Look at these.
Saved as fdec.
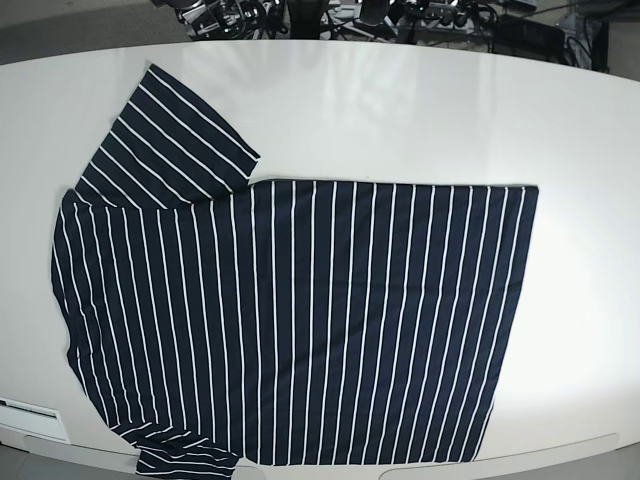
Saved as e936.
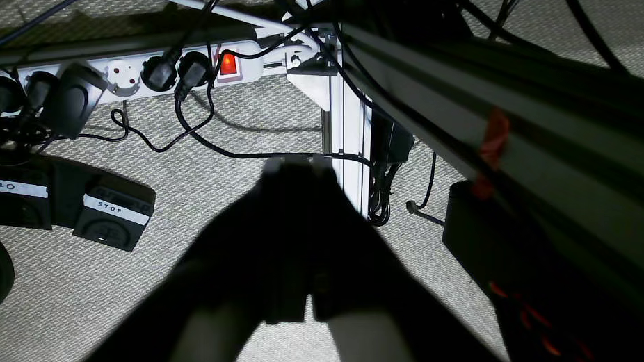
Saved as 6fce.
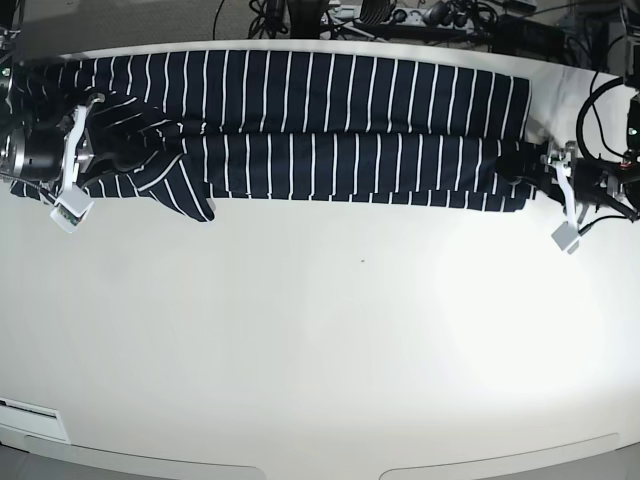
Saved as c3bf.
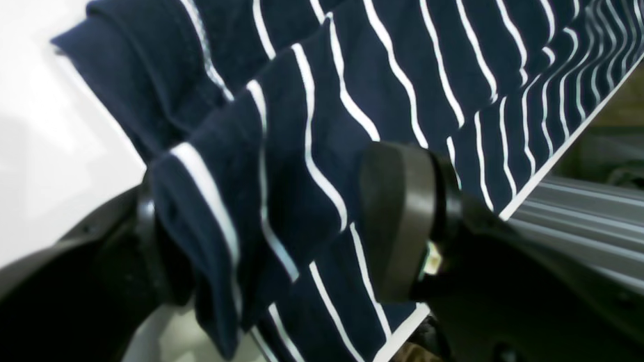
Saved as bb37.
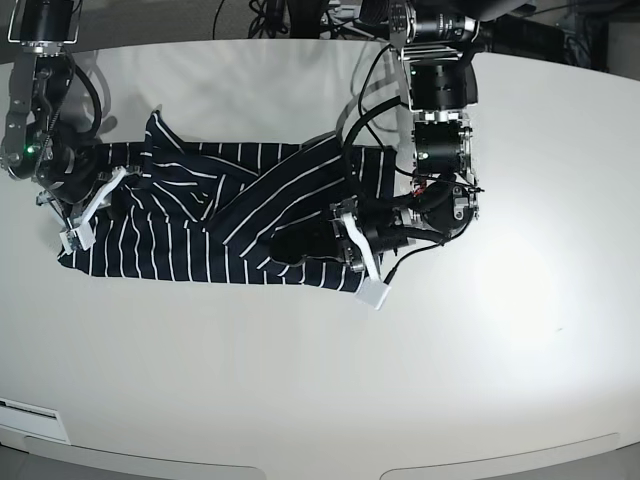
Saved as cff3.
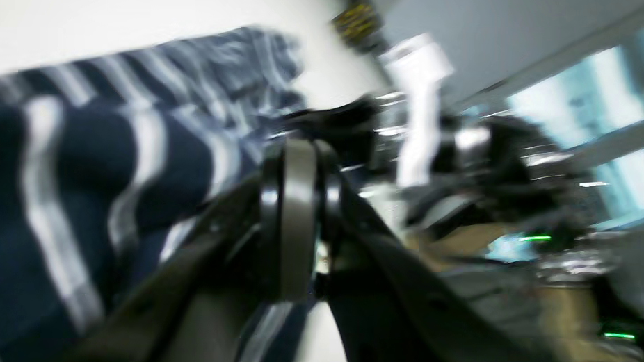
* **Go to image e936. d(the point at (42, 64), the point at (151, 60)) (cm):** 10
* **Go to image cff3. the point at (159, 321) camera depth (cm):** 6
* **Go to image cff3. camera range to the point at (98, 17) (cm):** 23
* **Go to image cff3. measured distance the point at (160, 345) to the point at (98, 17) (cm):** 25
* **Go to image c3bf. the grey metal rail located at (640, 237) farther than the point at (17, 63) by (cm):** 19
